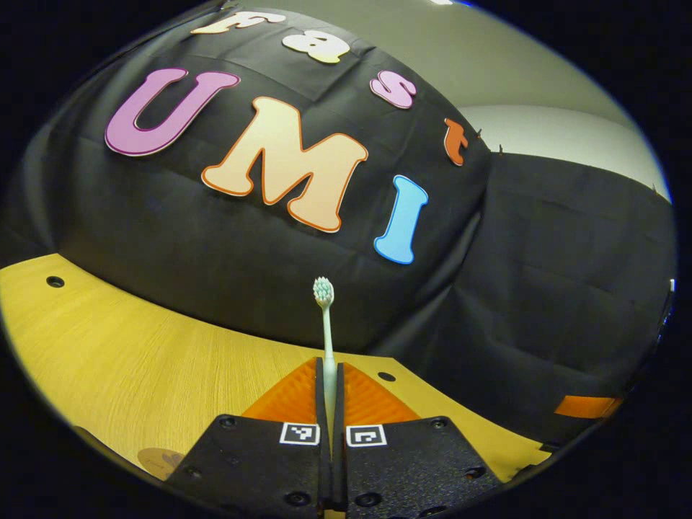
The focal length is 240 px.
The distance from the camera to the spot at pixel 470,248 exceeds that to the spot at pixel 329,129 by 33.3 centimeters.
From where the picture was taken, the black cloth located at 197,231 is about 40.7 centimeters away.
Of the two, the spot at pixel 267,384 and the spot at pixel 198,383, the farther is the spot at pixel 267,384.
